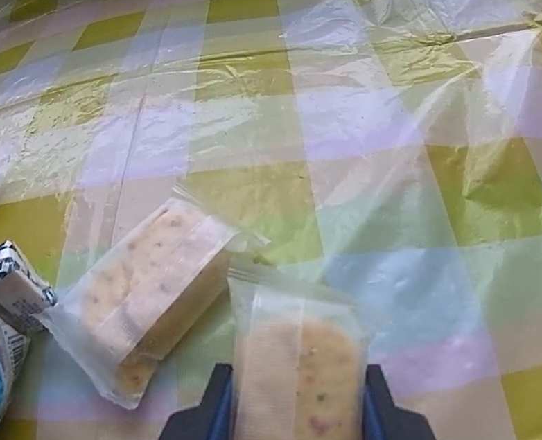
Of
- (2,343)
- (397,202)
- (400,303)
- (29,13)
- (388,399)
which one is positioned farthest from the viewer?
(29,13)

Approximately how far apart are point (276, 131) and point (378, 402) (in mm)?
146

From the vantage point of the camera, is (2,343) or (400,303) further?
(400,303)

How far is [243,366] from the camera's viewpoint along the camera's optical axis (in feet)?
0.350

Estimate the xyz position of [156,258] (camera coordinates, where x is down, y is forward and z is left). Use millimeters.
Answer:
(13, 146, 40)

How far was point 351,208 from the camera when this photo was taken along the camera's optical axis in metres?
0.174

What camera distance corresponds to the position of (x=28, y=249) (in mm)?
175

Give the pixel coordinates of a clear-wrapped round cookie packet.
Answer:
(299, 420)

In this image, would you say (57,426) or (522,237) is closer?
(57,426)

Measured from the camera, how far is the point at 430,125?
0.664 ft

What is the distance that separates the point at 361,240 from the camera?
6.45 inches

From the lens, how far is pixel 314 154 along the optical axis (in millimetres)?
196

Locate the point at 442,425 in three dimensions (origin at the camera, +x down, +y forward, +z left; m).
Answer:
(0.065, 0.118, -0.055)

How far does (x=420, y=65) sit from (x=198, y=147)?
141 millimetres

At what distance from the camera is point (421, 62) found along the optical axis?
0.239 metres

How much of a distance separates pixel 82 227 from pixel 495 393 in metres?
0.180

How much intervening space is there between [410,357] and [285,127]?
127 mm

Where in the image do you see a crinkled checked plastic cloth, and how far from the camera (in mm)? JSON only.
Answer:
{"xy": [500, 184], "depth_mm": 176}

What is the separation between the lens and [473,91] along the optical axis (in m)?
0.215

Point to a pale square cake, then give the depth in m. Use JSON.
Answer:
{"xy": [146, 302], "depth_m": 0.136}
